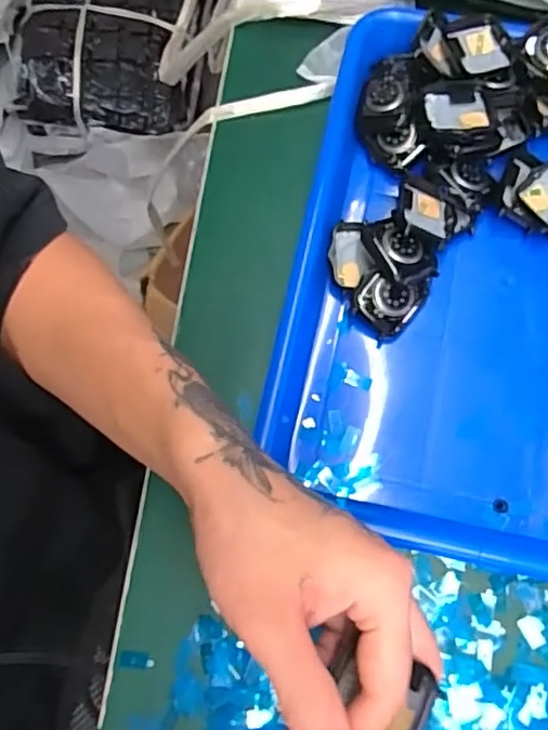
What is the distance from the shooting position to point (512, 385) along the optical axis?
1.201 feet

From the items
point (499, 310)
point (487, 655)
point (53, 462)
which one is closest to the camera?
point (487, 655)

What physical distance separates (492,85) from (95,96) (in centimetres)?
84.1

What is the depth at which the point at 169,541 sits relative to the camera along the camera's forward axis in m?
0.346

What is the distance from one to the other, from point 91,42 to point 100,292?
34.73 inches

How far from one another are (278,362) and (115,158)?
2.831 feet

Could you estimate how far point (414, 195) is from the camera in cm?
37.9

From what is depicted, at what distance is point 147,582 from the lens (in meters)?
0.345

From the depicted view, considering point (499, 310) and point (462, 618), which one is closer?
point (462, 618)

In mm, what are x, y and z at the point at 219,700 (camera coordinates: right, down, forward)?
(-28, 176, 329)

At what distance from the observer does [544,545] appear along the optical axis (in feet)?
1.079

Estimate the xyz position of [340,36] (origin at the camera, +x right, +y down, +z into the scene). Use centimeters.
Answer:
(4.7, -22.5, 42.7)

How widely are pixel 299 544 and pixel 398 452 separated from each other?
0.453 feet

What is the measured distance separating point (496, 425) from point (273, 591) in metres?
0.191

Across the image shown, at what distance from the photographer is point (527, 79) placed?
0.382 meters

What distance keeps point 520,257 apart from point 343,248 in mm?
109

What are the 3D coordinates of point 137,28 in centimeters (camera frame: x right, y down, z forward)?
(-22.2, -55.4, 103.8)

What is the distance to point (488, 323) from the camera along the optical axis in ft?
1.227

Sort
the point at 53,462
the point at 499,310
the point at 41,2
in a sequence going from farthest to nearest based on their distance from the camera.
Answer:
the point at 41,2
the point at 53,462
the point at 499,310

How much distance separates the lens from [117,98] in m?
1.043

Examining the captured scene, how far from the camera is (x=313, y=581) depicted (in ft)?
0.764

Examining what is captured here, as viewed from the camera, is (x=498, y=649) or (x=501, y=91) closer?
(x=498, y=649)
